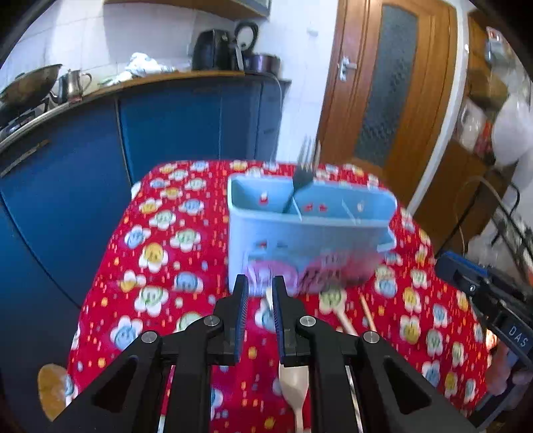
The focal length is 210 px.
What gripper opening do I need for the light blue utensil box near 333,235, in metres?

Close to 0.118 metres.

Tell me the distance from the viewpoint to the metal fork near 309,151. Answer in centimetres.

19.1 centimetres from the camera.

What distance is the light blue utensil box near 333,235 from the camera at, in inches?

Estimated at 6.5 inches.

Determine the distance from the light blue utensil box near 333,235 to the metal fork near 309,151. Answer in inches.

My estimate is 3.5 inches.

